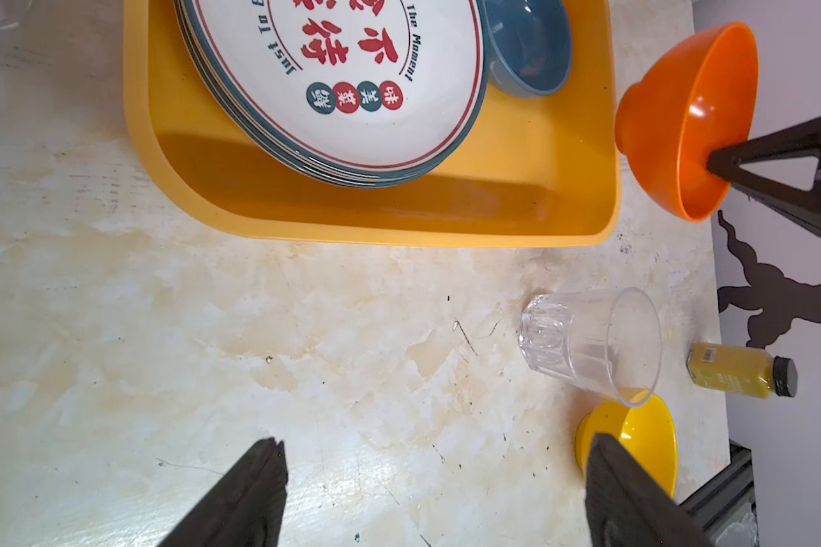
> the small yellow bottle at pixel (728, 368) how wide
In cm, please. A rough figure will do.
5
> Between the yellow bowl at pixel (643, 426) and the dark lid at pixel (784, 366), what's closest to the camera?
yellow bowl
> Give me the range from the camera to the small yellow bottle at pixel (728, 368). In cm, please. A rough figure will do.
53
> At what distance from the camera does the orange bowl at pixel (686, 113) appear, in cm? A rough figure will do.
23
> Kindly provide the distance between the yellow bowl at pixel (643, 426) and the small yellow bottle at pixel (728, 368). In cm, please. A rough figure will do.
20
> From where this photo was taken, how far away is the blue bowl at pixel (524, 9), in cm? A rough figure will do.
39
